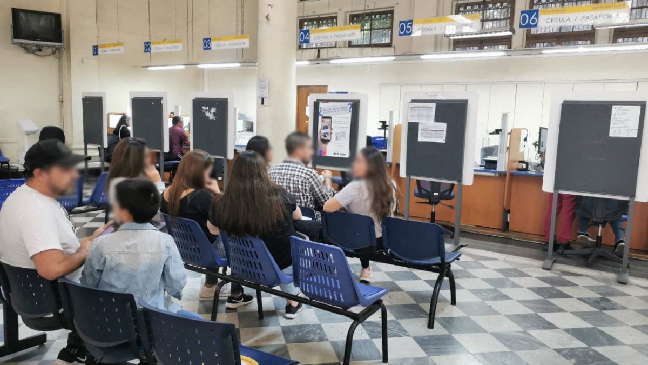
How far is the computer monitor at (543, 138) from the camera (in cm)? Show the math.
Edge pixels: (543, 127), (541, 153)
Physical size ≈ 39.1 cm
Size in pixels = √((543 − 541)² + (153 − 127)²) = 26 px
Focal length ≈ 460 px
Distance from the camera = focal length × physical size / size in pixels = 460 × 39.1 / 26 = 691.8 cm
